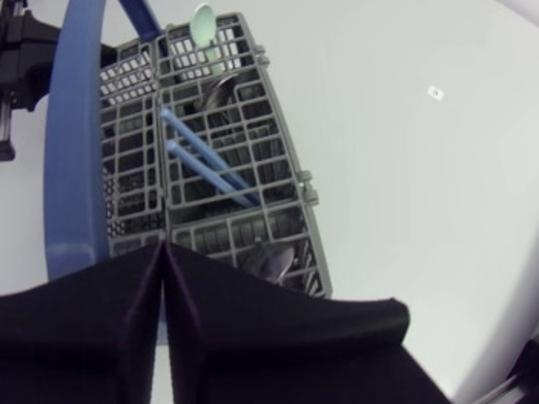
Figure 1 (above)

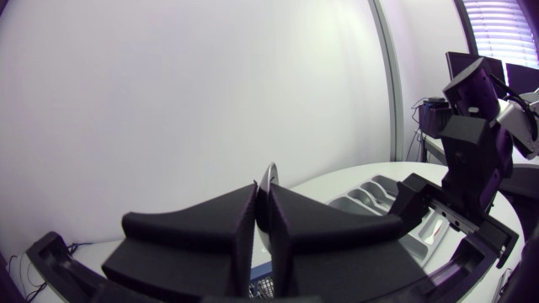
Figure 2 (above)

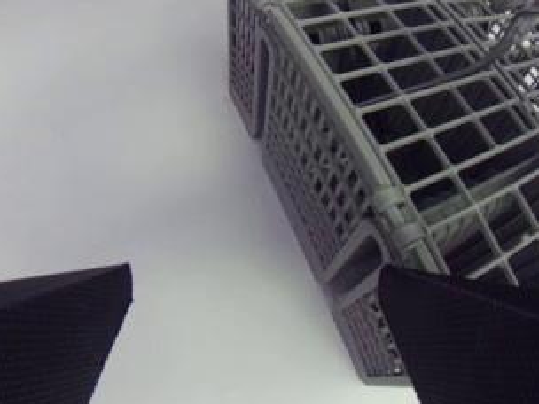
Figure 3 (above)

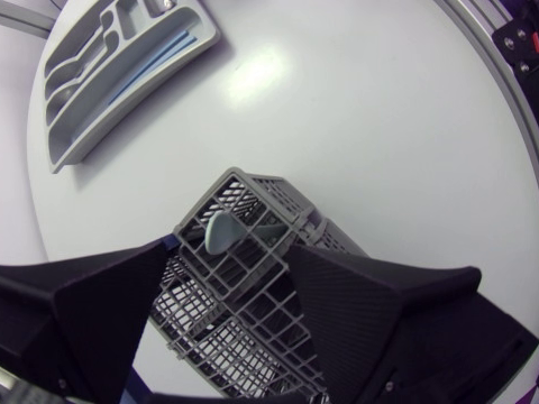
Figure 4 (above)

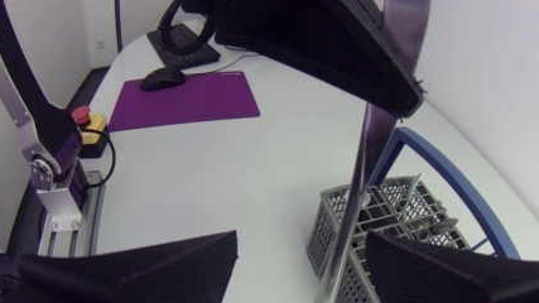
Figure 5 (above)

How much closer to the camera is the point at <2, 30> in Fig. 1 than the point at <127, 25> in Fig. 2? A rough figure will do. 29 cm.
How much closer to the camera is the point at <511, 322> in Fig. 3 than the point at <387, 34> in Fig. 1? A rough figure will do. 33 cm.
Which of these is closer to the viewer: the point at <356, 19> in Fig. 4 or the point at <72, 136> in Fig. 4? The point at <356, 19> in Fig. 4.
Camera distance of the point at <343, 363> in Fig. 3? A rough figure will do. Around 20 cm.
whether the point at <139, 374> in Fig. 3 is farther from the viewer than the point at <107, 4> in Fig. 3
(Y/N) N.
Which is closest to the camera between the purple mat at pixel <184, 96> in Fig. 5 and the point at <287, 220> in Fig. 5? The point at <287, 220> in Fig. 5.
